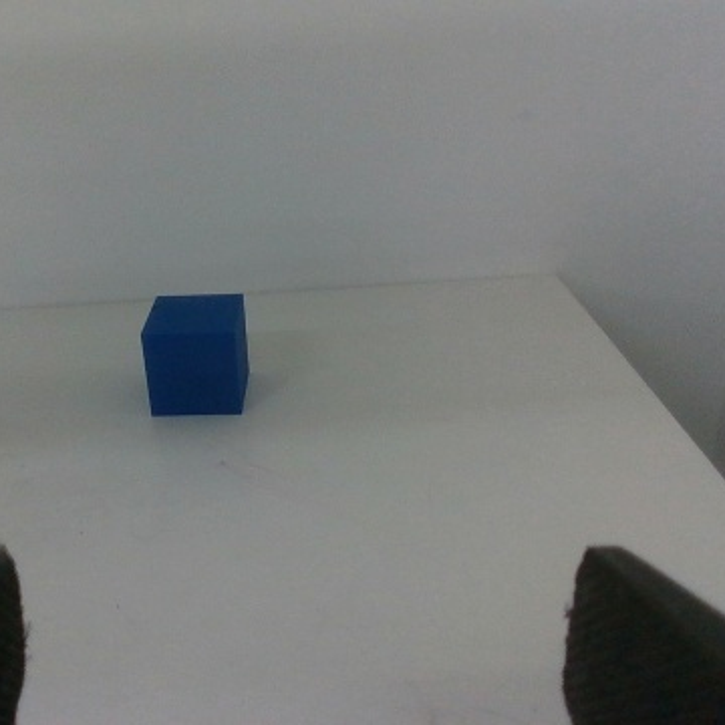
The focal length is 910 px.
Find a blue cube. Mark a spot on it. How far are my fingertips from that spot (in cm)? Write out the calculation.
Where the fingertips would meet: at (292, 612), depth ≈ 11.9 cm
Blue cube: at (196, 353), depth ≈ 47.5 cm
Forward = object depth - fingertip depth = 47.5 - 11.9 = 35.6 cm
Right of the fingertips ≈ -2.8 cm
Down from the fingertips ≈ -3.9 cm
Distance = sqrt(forward^2 + right^2 + down^2) = sqrt(35.6^2 + (-2.8)^2 + (-3.9)^2) = 35.9 cm
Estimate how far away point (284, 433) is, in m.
0.476
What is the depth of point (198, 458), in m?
0.461
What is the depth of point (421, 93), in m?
0.596
